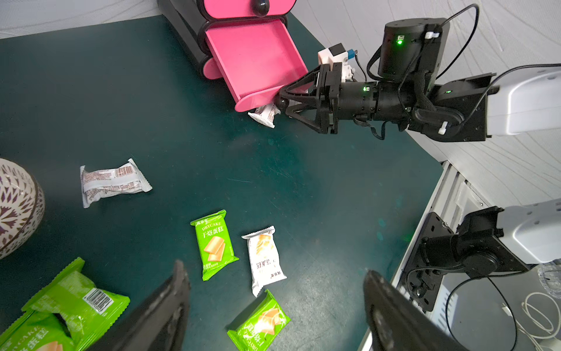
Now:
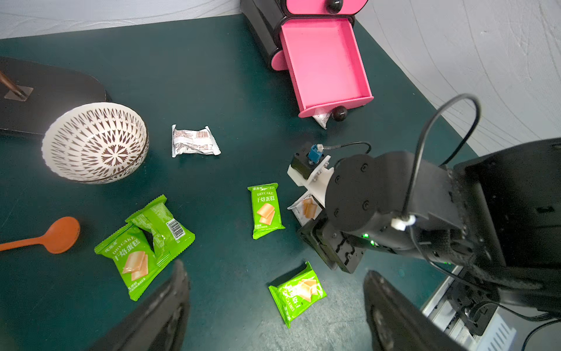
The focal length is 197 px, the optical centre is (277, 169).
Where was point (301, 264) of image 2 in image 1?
[261, 294]
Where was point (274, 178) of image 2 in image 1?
[221, 205]
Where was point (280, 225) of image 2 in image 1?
[232, 258]
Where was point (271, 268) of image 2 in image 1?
[228, 308]
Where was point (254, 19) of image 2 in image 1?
[176, 23]
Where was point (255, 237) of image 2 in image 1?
[205, 278]
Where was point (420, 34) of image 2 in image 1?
[353, 28]
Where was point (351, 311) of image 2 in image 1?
[317, 327]
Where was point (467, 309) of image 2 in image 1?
[418, 290]
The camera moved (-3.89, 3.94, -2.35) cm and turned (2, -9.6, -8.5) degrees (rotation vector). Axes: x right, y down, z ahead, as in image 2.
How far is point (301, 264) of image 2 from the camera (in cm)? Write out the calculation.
Same point in image 1: (261, 294)
Lens distortion: small, but non-square pixels can throw off triangulation
Depth by eye ≈ 30.7 cm
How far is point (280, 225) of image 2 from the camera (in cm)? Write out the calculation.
Same point in image 1: (232, 258)
Lens distortion: small, but non-square pixels can throw off triangulation
Depth by eye ≈ 31.0 cm
